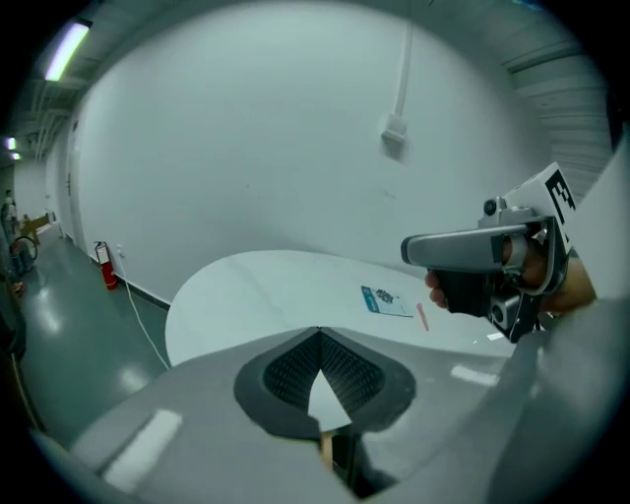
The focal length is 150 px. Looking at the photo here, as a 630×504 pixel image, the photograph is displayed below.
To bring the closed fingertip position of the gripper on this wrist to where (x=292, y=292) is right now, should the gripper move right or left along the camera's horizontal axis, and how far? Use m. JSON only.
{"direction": "left", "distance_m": 0.067}

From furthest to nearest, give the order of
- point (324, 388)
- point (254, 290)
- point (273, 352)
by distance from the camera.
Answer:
point (254, 290)
point (324, 388)
point (273, 352)

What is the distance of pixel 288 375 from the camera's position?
0.227 ft

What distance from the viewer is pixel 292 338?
3.46 inches

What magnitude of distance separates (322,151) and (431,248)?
0.558m

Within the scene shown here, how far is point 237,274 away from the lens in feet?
1.246

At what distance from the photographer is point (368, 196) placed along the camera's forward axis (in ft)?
1.843

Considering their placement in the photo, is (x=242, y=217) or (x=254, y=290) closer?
(x=254, y=290)

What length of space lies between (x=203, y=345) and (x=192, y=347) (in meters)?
0.019

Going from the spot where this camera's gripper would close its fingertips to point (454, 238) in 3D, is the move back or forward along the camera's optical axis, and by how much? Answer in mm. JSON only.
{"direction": "back", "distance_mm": 27}

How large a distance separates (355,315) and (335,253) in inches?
13.90

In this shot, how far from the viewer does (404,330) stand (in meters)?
0.320

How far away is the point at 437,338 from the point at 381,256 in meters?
0.423

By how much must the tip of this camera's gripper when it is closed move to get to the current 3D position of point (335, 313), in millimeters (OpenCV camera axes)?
(37, 89, 225)

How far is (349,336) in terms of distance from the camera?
0.292ft

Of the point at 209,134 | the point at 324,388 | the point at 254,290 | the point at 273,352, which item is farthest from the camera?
the point at 209,134

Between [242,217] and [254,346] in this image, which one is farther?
[242,217]

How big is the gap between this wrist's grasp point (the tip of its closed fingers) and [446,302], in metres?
0.126

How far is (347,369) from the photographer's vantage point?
7.3cm

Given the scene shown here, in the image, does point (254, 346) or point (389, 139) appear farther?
point (389, 139)

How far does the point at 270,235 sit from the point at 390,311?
0.535 m

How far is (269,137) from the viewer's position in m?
0.472

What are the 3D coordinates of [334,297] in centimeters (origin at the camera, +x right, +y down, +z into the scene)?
(4.9, 12.0, 38.8)

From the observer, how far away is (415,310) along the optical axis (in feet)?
1.306

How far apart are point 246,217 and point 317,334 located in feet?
2.027

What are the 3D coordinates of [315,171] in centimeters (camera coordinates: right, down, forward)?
(-0.2, -31.2, 52.8)

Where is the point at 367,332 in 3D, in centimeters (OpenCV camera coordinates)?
(11.6, 17.7, 30.1)
